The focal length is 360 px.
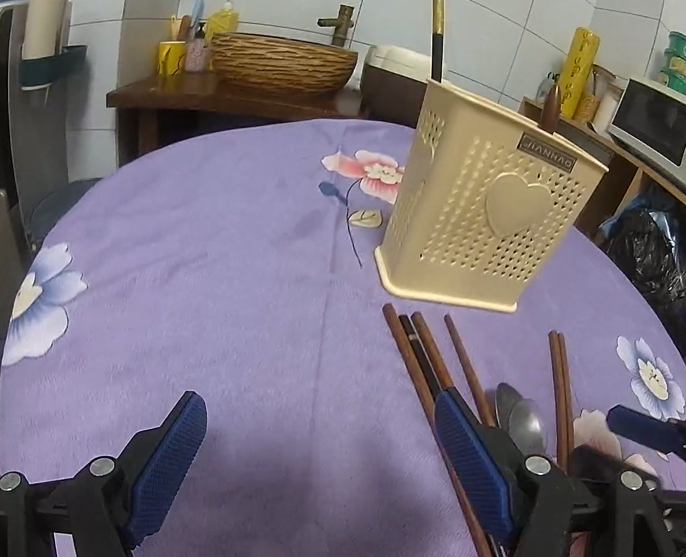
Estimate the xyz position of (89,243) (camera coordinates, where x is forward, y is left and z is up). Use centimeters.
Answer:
(22.6, 19.3, 3.0)

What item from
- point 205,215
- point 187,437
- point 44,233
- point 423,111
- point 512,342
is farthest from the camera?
point 44,233

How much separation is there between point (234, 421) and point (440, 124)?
0.684 feet

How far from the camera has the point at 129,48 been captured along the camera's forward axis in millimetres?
652

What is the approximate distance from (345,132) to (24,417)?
0.54 metres

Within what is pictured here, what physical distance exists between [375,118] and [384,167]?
36.7cm

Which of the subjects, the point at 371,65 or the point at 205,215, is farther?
the point at 371,65

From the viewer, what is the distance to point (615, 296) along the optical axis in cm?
40.8

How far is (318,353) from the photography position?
8.28 inches

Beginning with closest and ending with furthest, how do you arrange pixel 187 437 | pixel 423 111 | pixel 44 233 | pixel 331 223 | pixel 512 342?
pixel 187 437 < pixel 423 111 < pixel 512 342 < pixel 331 223 < pixel 44 233

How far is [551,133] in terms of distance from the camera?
0.25m

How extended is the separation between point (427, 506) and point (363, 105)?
2.777ft

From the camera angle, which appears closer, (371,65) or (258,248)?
(258,248)

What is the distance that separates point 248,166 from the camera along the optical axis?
15.11 inches

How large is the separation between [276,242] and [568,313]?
307mm

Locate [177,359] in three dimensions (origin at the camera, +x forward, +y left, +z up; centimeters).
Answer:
(17.8, 9.0, -4.4)

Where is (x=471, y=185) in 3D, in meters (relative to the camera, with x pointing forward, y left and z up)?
(0.216, -0.082, 0.060)

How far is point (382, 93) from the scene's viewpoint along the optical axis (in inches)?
28.51

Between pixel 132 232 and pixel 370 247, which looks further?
pixel 370 247

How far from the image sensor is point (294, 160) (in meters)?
0.42

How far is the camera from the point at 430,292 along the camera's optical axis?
0.911 ft

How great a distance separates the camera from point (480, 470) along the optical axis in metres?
0.07

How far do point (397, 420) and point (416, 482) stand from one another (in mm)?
38
